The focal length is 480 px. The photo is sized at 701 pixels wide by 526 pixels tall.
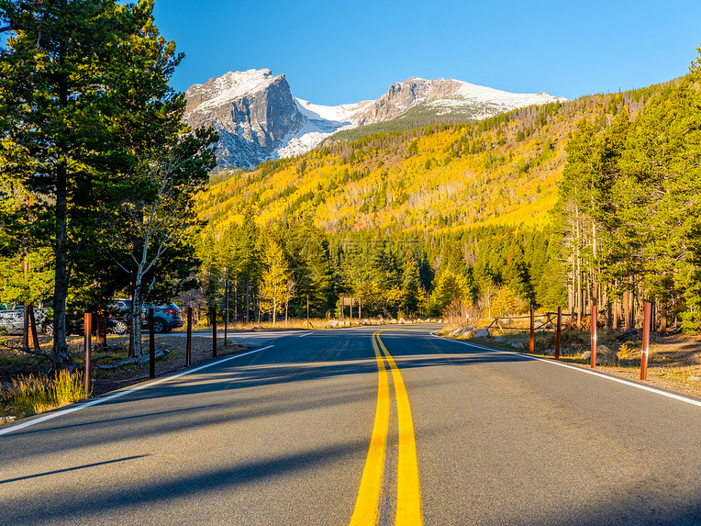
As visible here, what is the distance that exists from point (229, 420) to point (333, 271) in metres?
74.5

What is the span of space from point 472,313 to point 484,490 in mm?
52371

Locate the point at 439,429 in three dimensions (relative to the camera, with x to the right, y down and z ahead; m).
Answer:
(0.84, 1.57, 4.55)

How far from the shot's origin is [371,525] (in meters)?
2.48

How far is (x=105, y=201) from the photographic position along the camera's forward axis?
14905mm

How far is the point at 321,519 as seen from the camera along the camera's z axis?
256 cm

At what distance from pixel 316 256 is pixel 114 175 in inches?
2099

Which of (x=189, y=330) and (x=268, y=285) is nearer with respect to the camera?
(x=189, y=330)

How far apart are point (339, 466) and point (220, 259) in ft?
197

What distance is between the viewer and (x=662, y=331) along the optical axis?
1040 inches

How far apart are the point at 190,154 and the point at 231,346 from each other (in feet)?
24.5

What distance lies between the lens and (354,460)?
11.8 feet

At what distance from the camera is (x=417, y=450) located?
12.6ft

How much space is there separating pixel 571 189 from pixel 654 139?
41.7 ft

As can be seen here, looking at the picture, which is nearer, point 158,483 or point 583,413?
point 158,483

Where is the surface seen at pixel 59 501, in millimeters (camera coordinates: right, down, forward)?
(-1727, 1414, 2861)

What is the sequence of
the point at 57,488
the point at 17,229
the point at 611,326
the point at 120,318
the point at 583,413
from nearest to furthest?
the point at 57,488
the point at 583,413
the point at 17,229
the point at 120,318
the point at 611,326

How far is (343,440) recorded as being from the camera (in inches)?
165

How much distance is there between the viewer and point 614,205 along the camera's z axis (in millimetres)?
31889

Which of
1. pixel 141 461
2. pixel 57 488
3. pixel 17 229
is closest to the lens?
pixel 57 488

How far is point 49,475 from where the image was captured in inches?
131

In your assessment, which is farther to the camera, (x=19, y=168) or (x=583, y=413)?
(x=19, y=168)

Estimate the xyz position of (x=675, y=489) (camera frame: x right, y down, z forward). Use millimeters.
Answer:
(1984, 1383, 2938)
